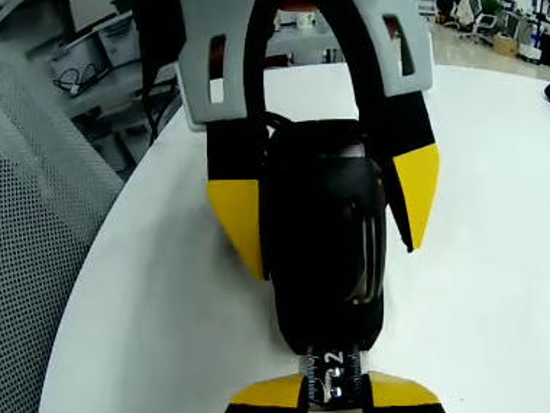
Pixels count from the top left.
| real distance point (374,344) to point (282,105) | 282mm. |
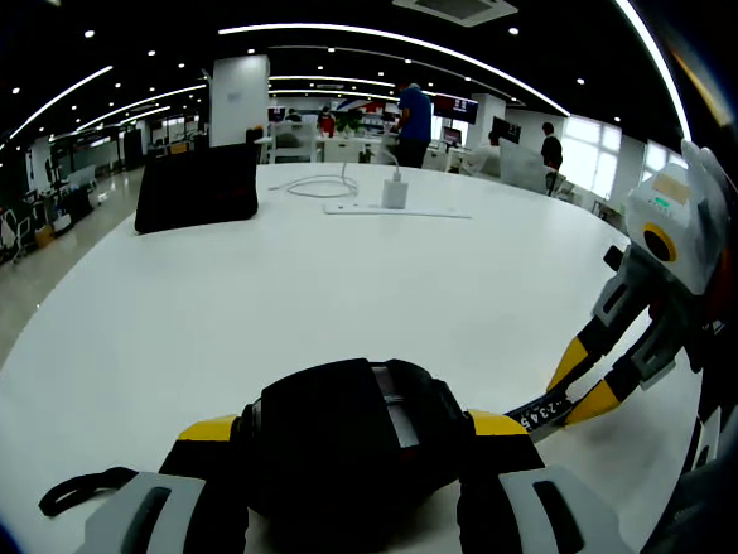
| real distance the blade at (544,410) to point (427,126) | 3091mm. |
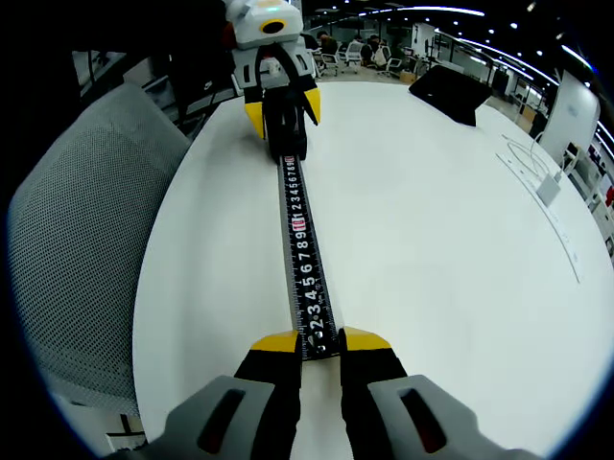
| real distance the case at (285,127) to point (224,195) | 101mm. |
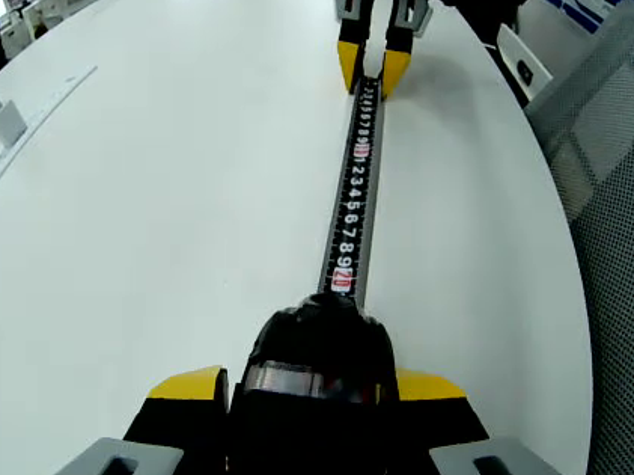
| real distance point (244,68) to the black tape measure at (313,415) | 340mm. |
